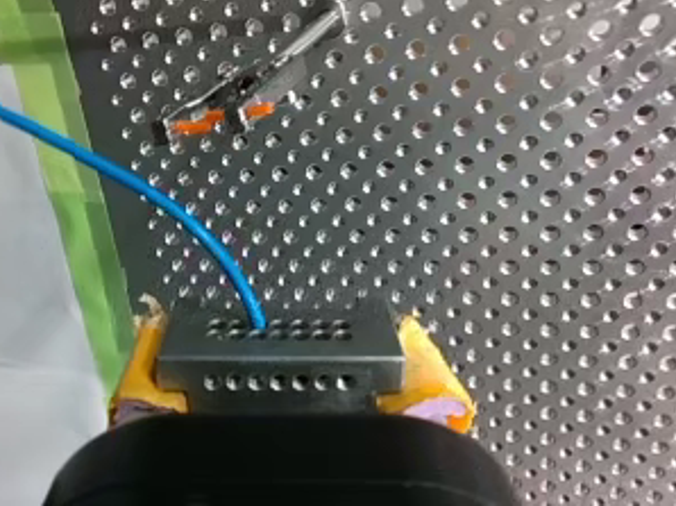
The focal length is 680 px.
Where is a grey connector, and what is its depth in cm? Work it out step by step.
Position in the image: (280, 343)
Edges: (157, 356), (402, 356)
Size in pixels = 402 − 157 = 245 px
Physical size ≈ 4.0 cm
Depth = focal length × physical size / size in pixels = 680 × 4.0 / 245 = 11.1 cm
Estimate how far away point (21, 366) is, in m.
0.548
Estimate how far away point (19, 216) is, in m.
0.467
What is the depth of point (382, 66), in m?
0.338
